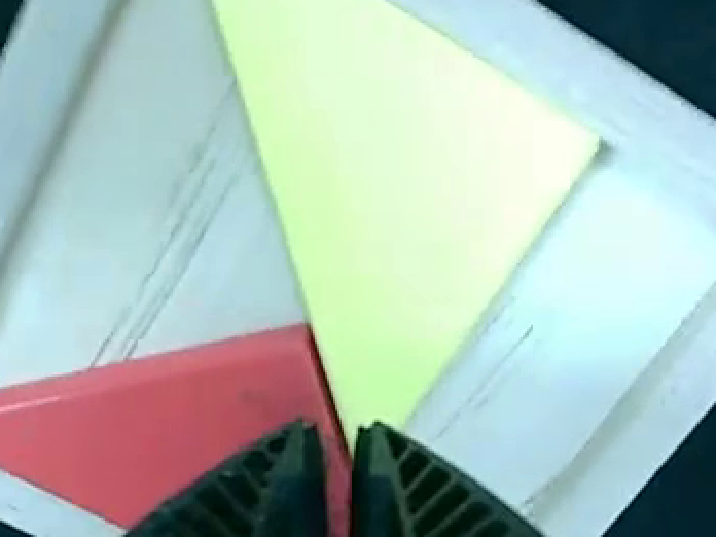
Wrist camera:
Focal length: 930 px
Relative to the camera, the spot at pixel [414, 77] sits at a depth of 14 cm.
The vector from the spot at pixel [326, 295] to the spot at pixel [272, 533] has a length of 5 cm.
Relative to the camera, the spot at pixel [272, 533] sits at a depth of 11 cm.
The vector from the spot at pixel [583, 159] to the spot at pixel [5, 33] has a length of 9 cm.
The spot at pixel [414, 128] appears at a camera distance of 15 cm.
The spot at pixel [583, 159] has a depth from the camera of 15 cm.
